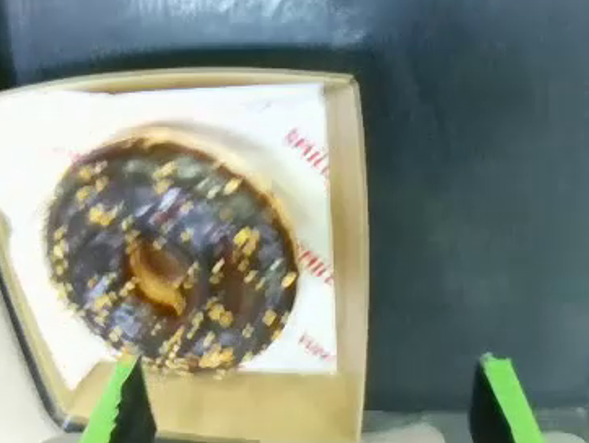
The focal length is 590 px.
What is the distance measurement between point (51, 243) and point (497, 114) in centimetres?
16.0

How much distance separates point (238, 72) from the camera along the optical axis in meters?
0.170

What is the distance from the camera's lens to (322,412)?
0.225 m

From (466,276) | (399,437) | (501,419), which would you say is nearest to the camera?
(501,419)

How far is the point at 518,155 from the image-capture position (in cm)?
19.7

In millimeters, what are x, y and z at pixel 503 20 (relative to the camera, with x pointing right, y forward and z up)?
(68, 176, 65)

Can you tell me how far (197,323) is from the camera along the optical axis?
20.0cm

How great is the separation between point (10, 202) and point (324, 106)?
4.52 inches

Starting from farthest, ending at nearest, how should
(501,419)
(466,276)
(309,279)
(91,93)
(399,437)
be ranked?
(399,437) > (466,276) > (309,279) > (91,93) > (501,419)

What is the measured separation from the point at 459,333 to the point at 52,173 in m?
0.168

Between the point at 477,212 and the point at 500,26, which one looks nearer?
the point at 500,26

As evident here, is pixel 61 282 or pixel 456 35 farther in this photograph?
pixel 61 282

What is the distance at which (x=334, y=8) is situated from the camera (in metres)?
0.181

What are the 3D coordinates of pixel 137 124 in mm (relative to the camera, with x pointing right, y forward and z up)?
(-49, 180, 30)

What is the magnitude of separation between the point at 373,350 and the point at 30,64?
17.8 cm

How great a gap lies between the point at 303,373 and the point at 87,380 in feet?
0.305

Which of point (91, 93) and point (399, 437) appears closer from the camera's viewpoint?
point (91, 93)

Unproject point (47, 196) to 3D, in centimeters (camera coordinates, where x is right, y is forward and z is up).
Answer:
(-8.5, 19.2, 0.9)

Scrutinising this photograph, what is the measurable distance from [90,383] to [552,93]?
21.2 cm

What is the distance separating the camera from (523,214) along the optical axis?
0.206m

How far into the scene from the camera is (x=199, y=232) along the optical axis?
0.187 meters

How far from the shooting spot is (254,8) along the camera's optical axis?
183 mm

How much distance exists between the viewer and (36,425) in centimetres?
30.7
